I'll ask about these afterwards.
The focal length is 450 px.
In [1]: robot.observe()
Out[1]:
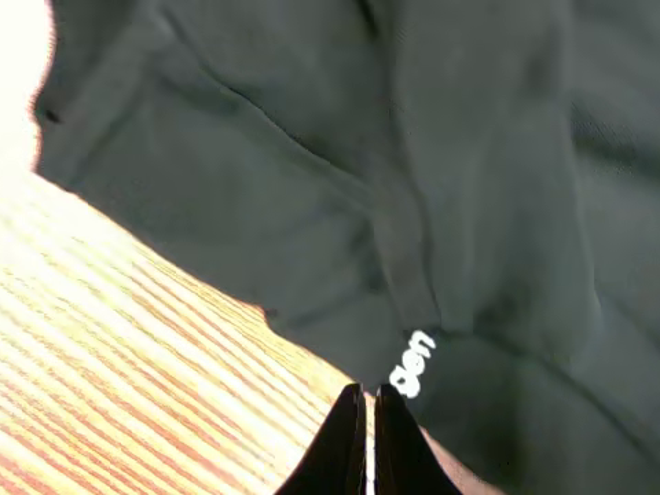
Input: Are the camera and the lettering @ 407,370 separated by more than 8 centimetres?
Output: yep
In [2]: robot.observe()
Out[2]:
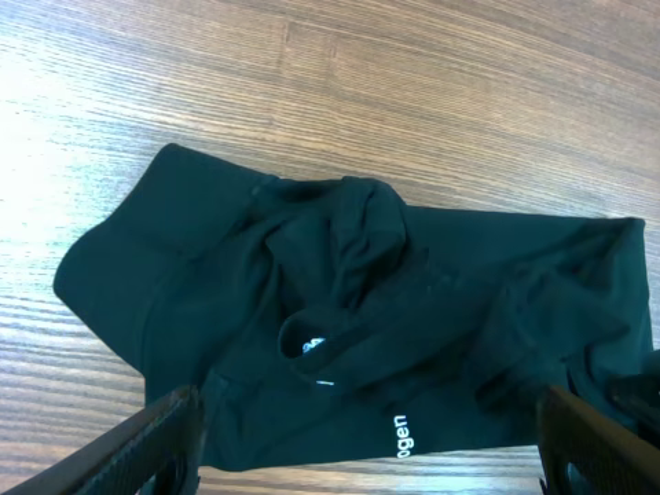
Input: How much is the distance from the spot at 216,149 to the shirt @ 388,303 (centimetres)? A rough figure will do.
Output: 16 centimetres
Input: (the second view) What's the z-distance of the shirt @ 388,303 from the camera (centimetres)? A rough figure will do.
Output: 28 centimetres
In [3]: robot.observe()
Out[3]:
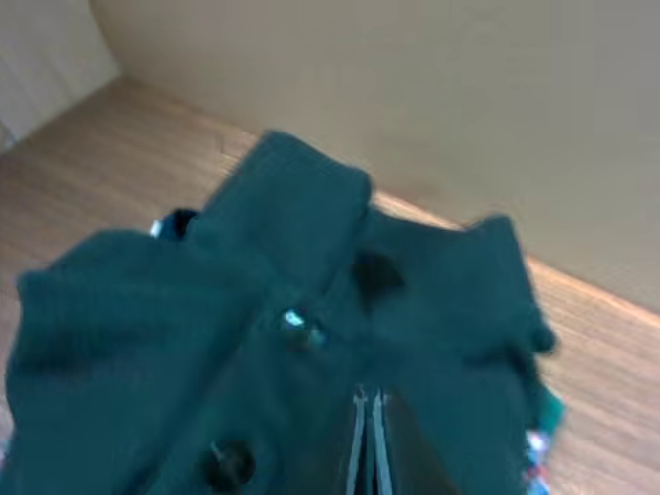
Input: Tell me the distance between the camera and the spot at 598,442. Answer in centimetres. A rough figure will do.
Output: 24 centimetres
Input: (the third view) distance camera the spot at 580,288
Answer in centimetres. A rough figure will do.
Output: 30 centimetres
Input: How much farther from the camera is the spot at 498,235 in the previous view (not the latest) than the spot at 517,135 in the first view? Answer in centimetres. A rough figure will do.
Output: 18 centimetres
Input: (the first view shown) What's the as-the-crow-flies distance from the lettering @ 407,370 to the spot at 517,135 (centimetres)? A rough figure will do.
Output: 10 centimetres
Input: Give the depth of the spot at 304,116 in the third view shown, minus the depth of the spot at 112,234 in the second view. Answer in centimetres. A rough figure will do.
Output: 5 centimetres
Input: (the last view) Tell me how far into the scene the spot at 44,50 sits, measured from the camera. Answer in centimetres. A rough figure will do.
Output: 36 centimetres
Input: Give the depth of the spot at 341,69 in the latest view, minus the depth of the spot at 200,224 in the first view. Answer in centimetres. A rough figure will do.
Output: 12 centimetres
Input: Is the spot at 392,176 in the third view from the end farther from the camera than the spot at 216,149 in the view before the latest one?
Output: nope
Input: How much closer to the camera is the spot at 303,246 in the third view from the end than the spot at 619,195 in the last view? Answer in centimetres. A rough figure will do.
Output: 7 centimetres
